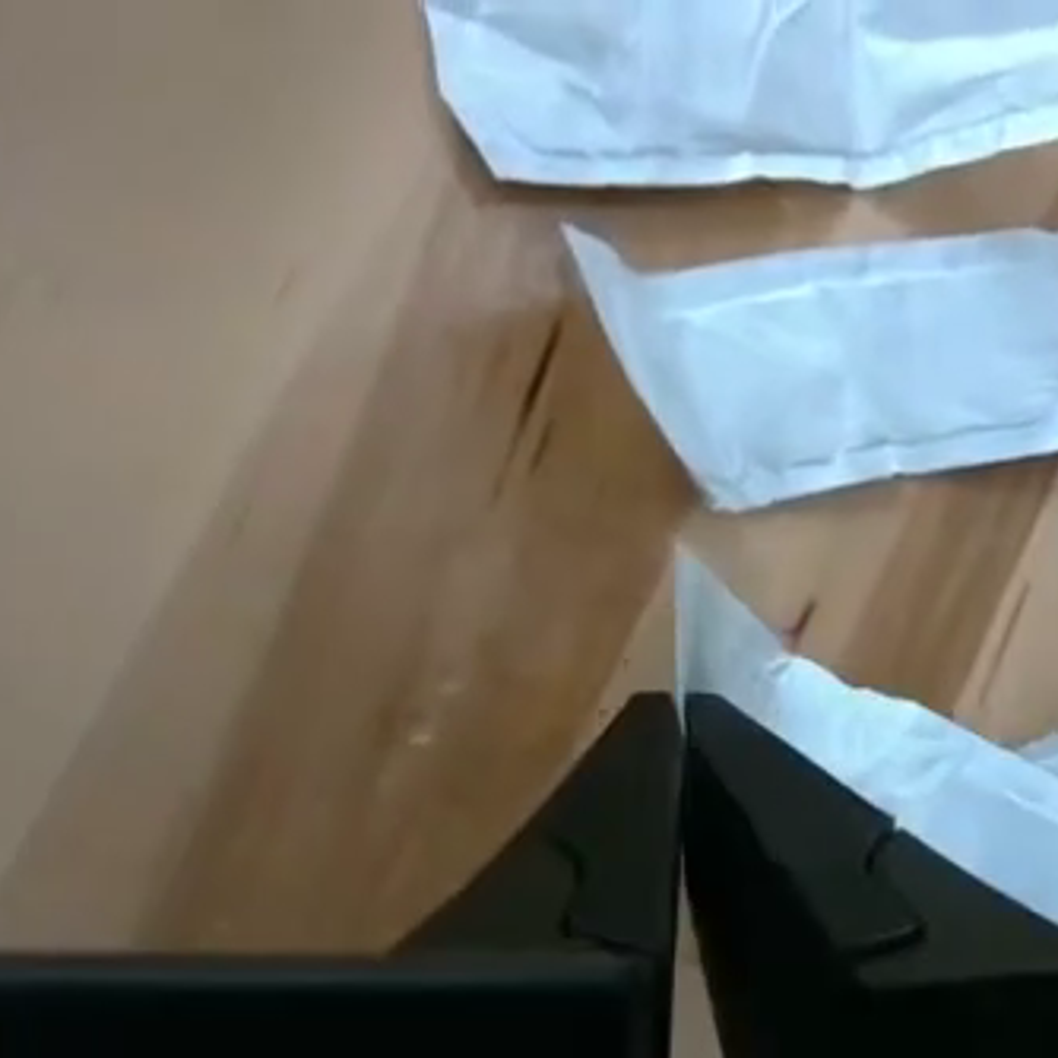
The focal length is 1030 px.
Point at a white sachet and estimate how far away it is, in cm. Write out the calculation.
Location: (844, 365)
Edges: (855, 483), (857, 249)
Apparent size = √((857 − 855)² + (483 − 249)²) = 234 px
True size ≈ 2.7 cm
Depth = focal length × true size / apparent size = 1030 × 2.7 / 234 = 11.9 cm
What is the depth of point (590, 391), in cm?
10.9
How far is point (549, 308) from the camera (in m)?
0.107
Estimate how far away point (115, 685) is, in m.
0.092
